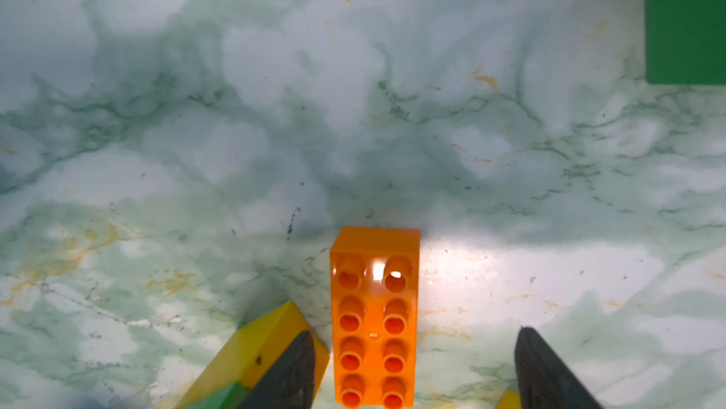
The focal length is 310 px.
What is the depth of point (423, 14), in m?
0.105
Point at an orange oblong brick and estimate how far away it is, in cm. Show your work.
Position in the image: (376, 255)
Edge pixels: (332, 317), (416, 320)
Size in the image = sqrt((416 - 332)**2 + (320 - 317)**2) = 84 px
Real size ~ 3.0 cm
Distance = focal length * real size / size in the image = 310 * 3.0 / 84 = 11.1 cm
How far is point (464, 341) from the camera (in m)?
0.137
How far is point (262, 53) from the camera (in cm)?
11.0
